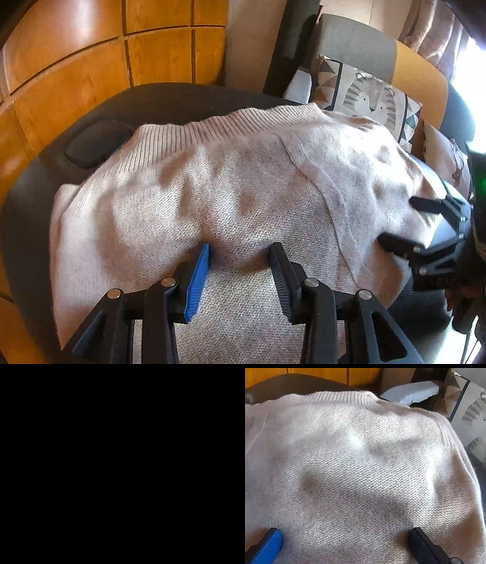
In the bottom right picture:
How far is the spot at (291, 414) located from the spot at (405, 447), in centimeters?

The spot at (291, 414) and the spot at (405, 447) sit about 12.0 centimeters from each other.

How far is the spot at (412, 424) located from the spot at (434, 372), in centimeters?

The spot at (412, 424) and the spot at (434, 372) sit about 72.5 centimeters from each other.

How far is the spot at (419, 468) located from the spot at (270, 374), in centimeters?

The spot at (419, 468) and the spot at (270, 374) sit about 70.2 centimeters from each other.

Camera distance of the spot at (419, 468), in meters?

The distance from the camera to the spot at (419, 468) is 0.122 meters.

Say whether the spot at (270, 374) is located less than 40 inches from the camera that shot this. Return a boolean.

true

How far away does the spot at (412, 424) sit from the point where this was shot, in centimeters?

The range from the camera to the spot at (412, 424) is 15.3 centimeters.

